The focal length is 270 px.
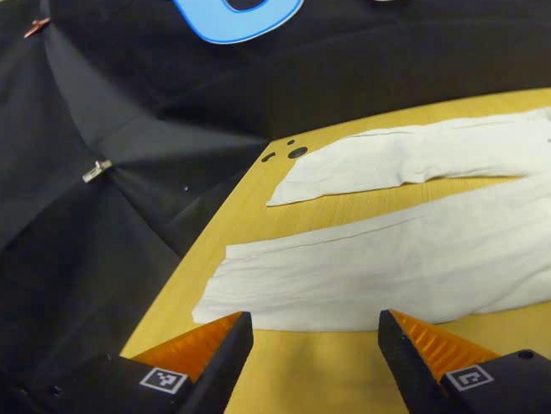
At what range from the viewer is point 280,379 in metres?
0.217

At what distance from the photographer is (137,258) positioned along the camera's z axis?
79.1 centimetres

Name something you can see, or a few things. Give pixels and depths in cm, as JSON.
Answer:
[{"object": "wooden table", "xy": [313, 391], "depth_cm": 19.1}]

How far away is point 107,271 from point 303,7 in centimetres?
96.2

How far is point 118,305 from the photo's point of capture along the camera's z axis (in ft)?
2.404

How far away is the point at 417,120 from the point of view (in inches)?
20.41

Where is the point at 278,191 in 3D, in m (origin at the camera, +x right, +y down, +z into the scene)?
(0.005, -0.035, 0.533)

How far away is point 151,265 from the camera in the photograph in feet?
2.698

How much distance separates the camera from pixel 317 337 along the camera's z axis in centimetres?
24.3

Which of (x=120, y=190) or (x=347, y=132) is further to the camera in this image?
(x=120, y=190)

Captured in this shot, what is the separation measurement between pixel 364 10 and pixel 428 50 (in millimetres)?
172

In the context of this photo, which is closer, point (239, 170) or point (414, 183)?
point (414, 183)

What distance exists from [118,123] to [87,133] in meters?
0.111

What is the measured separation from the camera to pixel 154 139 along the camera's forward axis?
0.757m

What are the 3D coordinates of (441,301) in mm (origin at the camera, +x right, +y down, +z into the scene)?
(152, 105, 204)

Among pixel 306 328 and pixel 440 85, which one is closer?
pixel 306 328

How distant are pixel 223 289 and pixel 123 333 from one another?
0.694m

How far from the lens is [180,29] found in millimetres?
482
